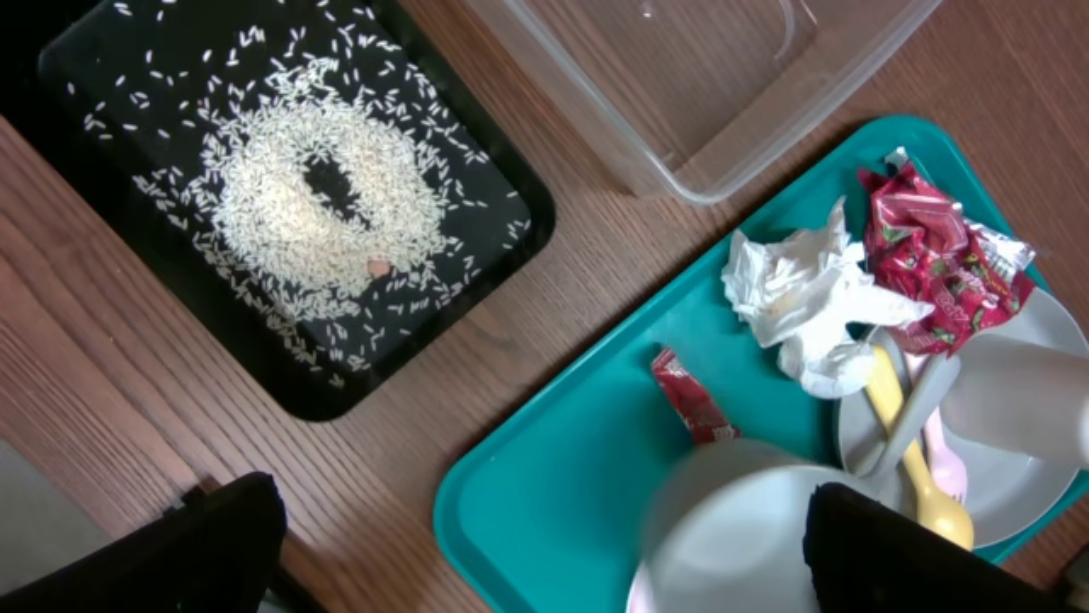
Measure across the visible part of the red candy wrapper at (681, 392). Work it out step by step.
Actual size ≈ 6.8 cm
Edge pixels: (655, 359), (720, 440)
Size in pixels = sqrt((720 - 655)^2 + (440 - 359)^2) = 104 px
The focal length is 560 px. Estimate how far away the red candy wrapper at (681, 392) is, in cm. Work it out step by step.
Depth = focal length * actual size / size in pixels = 560 * 6.8 / 104 = 36.6 cm
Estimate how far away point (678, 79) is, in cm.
34.1
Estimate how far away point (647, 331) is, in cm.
35.4
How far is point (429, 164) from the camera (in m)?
0.33
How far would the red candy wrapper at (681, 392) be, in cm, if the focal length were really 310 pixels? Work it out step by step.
Depth = focal length * actual size / size in pixels = 310 * 6.8 / 104 = 20.3 cm
